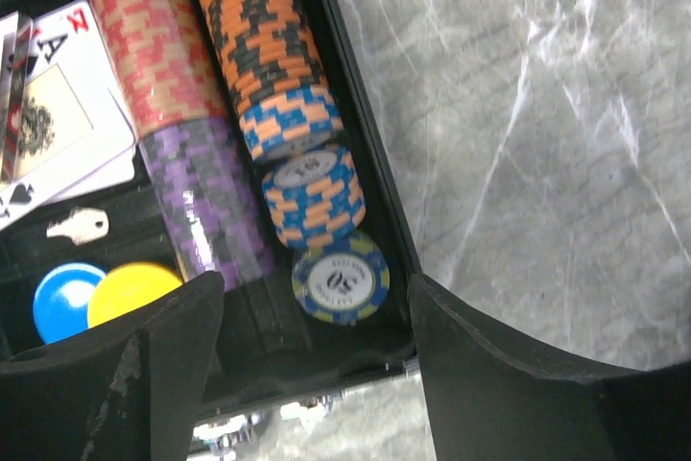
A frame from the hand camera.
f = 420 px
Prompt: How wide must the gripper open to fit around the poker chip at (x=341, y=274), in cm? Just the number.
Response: 4.0

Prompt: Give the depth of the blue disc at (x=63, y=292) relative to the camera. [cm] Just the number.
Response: 20.3

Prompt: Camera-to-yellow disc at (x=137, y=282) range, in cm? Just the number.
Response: 19.1

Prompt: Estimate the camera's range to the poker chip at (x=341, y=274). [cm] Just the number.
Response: 17.0

